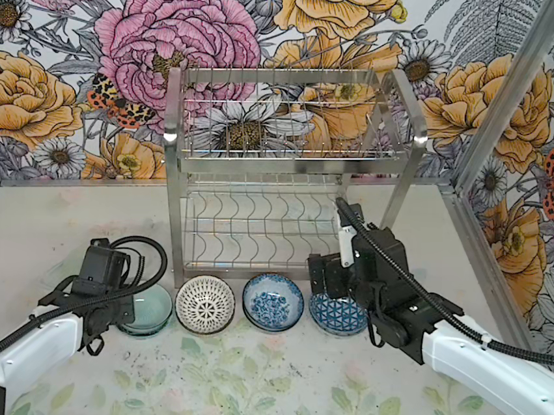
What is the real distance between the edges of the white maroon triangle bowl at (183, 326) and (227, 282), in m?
0.12
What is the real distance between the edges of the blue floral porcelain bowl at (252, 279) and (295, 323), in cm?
11.7
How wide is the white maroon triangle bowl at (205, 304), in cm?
11.8
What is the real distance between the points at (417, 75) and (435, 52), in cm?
5.5
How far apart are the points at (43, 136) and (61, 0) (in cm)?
34.0
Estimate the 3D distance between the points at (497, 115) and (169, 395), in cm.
92.8
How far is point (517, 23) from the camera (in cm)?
96.8
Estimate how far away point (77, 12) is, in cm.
93.8
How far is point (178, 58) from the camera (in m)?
1.01
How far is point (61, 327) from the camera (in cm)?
59.7
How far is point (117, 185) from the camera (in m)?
1.24
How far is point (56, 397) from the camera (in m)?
0.89
